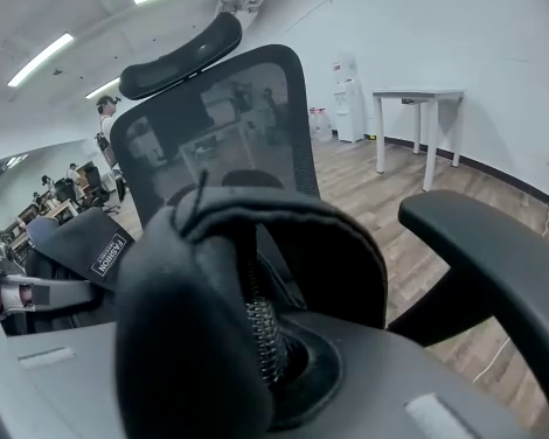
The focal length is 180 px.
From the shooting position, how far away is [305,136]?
13.38 inches

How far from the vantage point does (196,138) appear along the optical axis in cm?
34.0

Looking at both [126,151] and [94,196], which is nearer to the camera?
[126,151]

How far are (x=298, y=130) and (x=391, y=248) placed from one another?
928 mm

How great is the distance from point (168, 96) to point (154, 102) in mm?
42

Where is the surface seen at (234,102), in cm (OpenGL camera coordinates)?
(-7.8, 25.7, -33.2)

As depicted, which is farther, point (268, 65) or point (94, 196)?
point (94, 196)

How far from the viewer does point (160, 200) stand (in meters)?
0.36

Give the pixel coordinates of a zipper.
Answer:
(265, 315)

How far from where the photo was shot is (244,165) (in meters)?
0.35

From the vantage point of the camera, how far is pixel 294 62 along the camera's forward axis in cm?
30.6

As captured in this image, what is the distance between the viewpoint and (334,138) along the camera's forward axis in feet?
9.45

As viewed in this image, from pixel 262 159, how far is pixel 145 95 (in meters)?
0.35

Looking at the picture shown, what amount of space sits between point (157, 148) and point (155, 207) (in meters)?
0.14

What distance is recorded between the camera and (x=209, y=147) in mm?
345

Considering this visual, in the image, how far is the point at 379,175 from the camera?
5.225 feet

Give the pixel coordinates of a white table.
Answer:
(421, 105)

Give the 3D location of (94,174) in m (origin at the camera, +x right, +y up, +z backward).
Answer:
(-3.298, 0.812, -2.148)

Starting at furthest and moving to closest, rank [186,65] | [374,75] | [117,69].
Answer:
[117,69] → [374,75] → [186,65]
